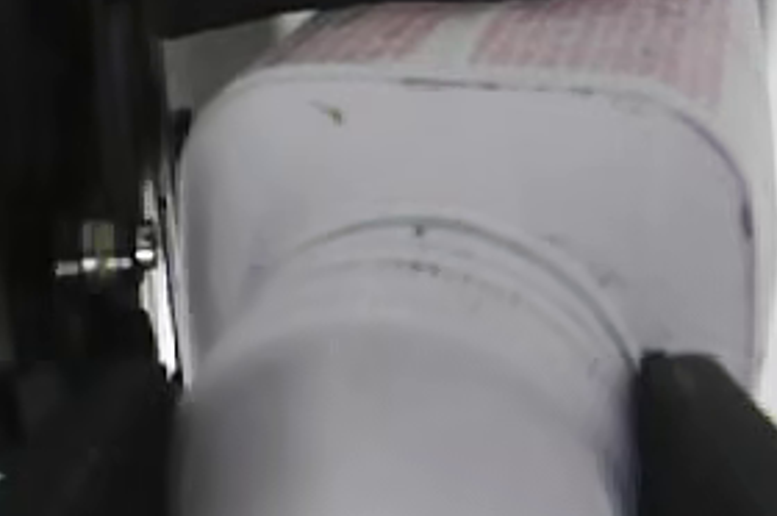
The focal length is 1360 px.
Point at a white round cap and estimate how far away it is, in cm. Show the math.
Position in the image: (406, 503)
Edge pixels: (181, 482), (625, 482)
Apparent size = 625 - 181 = 444 px
Physical size ~ 3.6 cm
Distance = focal length * physical size / apparent size = 1360 * 3.6 / 444 = 11.0 cm
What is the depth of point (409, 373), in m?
0.10
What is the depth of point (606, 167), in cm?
12.2
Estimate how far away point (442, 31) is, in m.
0.15
